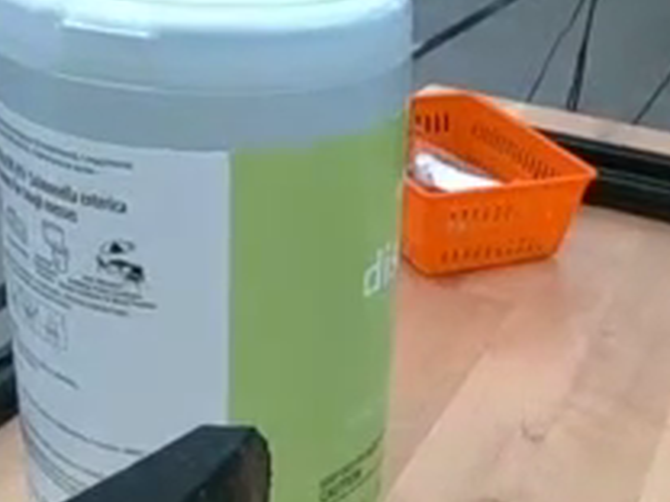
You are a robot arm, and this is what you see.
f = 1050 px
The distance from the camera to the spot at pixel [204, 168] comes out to 24.0 cm.
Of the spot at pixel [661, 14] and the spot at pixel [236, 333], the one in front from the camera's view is the spot at pixel [236, 333].
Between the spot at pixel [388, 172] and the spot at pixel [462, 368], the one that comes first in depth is the spot at pixel [388, 172].
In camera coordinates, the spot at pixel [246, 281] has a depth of 25.5 cm.
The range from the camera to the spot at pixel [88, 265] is 25.5 cm.
